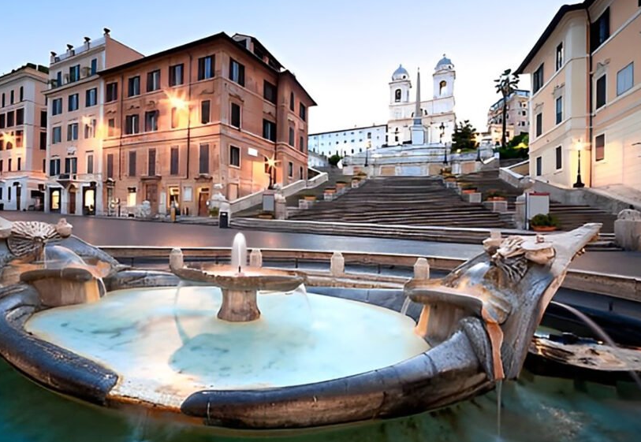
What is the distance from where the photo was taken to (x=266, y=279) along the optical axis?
13.5 ft

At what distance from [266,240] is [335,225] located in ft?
15.7

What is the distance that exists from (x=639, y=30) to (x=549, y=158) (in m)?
9.62

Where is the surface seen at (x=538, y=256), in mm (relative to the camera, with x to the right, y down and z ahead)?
(2054, 328, 3354)

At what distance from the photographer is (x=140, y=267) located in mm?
8646

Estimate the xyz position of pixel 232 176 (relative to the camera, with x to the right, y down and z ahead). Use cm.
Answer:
(-734, -378, 3078)

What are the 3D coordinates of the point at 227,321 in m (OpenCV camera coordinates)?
(-1.22, 1.31, 4.88)

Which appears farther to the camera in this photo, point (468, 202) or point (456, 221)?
point (468, 202)

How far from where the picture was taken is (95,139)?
3649cm

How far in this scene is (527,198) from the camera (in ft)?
50.8

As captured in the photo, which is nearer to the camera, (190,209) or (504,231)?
(504,231)

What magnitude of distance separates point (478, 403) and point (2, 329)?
14.9 ft

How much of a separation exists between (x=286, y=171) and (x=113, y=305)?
108 feet

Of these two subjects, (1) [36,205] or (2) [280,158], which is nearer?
(2) [280,158]

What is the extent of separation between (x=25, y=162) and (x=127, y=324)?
5146cm

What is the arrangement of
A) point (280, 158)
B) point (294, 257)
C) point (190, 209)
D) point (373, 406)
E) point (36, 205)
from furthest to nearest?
point (36, 205) → point (280, 158) → point (190, 209) → point (294, 257) → point (373, 406)

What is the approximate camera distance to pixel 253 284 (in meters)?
4.07

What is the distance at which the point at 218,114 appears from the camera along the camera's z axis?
29.5 m

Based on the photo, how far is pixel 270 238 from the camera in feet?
50.1

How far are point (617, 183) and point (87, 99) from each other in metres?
45.1

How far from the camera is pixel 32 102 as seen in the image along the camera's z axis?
144 ft

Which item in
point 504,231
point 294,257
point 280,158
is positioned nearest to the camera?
point 294,257

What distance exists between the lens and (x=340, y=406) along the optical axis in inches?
103
